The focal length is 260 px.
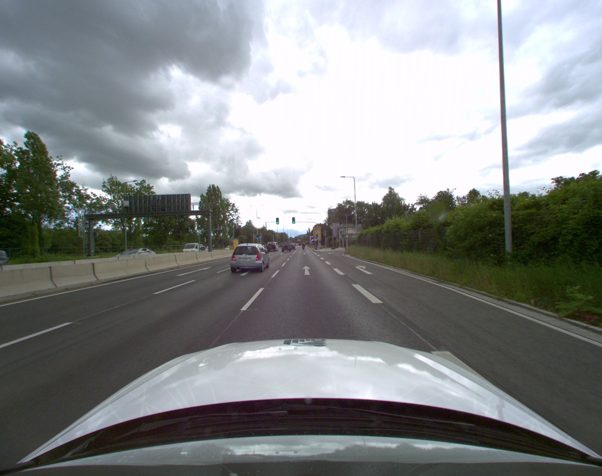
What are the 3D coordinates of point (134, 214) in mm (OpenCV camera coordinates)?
(-20978, -2917, 32753)

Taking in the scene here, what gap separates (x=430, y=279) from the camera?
10812 millimetres

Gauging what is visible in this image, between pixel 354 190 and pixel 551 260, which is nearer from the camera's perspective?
pixel 551 260

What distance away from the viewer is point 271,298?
23.6 ft

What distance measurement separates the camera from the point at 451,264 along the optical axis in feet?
35.9

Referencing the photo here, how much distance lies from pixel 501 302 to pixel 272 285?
6.95 metres

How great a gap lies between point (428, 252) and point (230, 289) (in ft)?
38.8

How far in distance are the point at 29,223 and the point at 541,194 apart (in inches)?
1807

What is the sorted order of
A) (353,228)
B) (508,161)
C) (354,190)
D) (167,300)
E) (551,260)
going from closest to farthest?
(167,300), (551,260), (508,161), (354,190), (353,228)

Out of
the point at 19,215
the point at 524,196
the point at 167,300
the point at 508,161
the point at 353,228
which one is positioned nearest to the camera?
the point at 167,300

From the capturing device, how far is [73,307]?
6517 millimetres

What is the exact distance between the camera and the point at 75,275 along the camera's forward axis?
9866mm

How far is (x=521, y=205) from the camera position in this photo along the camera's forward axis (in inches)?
392

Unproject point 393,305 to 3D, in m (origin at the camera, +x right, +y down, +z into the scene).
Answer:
(2.22, 1.60, 6.22)

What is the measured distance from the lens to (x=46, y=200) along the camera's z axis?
27203 mm

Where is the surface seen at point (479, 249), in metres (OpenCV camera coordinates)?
(6.82, 0.45, 9.94)

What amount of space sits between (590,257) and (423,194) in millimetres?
76108

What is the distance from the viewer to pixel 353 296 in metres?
7.40

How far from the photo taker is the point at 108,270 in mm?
11620

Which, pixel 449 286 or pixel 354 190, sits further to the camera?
pixel 354 190

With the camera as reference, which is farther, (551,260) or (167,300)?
(551,260)

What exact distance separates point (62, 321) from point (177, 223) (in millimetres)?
68866

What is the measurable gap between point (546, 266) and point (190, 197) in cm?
3508
